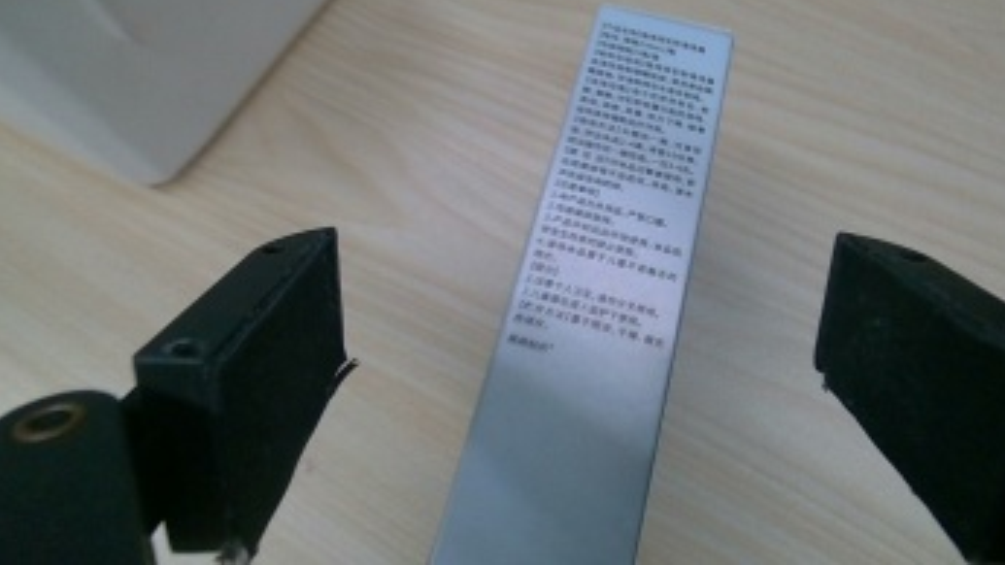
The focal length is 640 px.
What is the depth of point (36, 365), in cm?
21.1
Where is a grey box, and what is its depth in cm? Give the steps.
Position in the image: (610, 246)
Opposite edges: (517, 280), (680, 327)
Span in the image = √((680 − 517)² + (327 − 280)²) = 170 px
Real span ≈ 3.4 cm
Distance from the camera = focal length × real span ÷ span in the image = 640 × 3.4 ÷ 170 = 12.8 cm
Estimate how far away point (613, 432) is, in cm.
11.8
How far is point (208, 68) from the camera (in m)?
0.222
